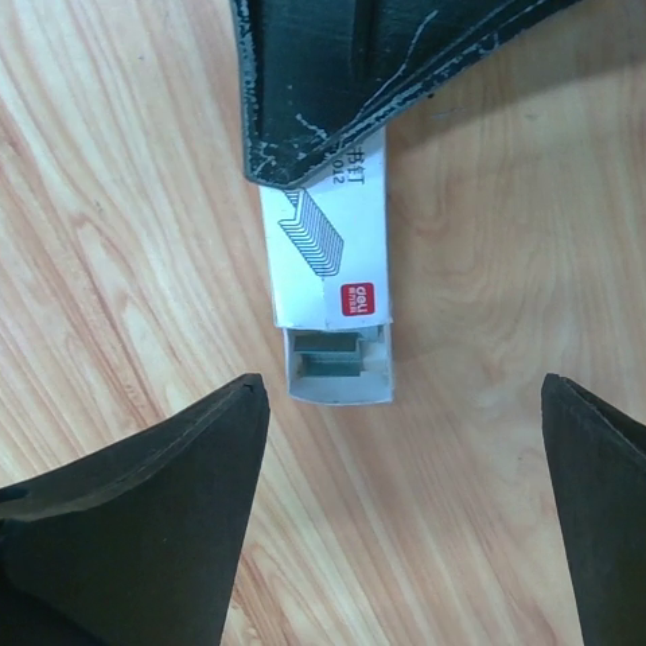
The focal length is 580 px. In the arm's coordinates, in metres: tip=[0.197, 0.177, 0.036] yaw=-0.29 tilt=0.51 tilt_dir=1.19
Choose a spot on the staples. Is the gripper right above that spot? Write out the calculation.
Staples: at (327, 353)
Going straight down, the gripper lands at: (381, 369)
Error right in the image ≈ -0.015 m
Error up in the image ≈ 0.005 m
Image right, in the arm's axes = (cos(yaw), sin(yaw)) = (cos(-0.29), sin(-0.29)) = (0.958, -0.286)
Image up, in the arm's axes = (-sin(yaw), cos(yaw)) = (0.286, 0.958)
Move = error right · image right + error up · image up = -0.015 · (0.958, -0.286) + 0.005 · (0.286, 0.958) = (-0.013, 0.009) m
Target = tip + move = (0.197, 0.177) + (-0.013, 0.009) = (0.184, 0.186) m
Distance to move = √((-0.013)² + 0.009²) = 0.016 m
Lined up (within 0.02 m)? 0.016 < 0.02, so yes
